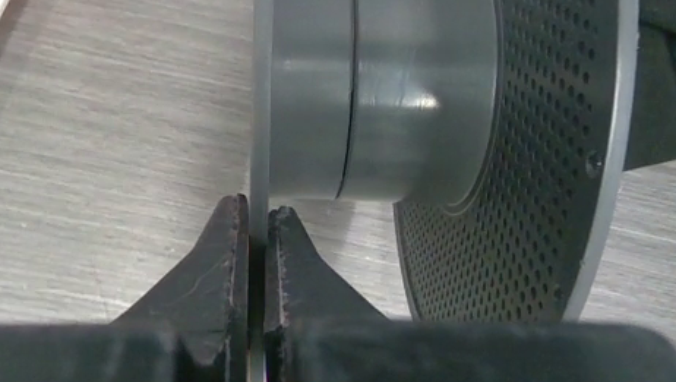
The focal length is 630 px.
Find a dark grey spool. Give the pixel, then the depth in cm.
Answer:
(422, 75), 16.3 cm

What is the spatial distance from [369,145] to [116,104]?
7.54 inches

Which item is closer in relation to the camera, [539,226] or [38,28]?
[539,226]

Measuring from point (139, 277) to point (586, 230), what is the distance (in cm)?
23.9

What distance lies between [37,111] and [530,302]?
260 mm

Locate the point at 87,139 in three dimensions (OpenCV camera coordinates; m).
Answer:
(-0.127, -0.026, 0.309)

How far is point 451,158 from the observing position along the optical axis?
0.171m

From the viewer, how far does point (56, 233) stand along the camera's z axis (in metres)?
0.304

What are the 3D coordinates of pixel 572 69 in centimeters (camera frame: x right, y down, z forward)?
(4.7, -2.5, 13.2)

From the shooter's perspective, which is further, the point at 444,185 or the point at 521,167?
the point at 444,185

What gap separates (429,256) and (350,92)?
0.060m

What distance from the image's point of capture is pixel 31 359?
33 millimetres

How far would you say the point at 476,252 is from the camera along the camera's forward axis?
16.8 centimetres

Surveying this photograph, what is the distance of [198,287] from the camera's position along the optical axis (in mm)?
92

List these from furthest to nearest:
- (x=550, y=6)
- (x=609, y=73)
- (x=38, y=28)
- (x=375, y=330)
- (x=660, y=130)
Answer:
1. (x=660, y=130)
2. (x=38, y=28)
3. (x=550, y=6)
4. (x=609, y=73)
5. (x=375, y=330)

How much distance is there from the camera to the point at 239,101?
32.6cm

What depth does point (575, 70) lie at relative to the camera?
0.132m

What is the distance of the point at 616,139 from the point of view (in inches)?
4.69
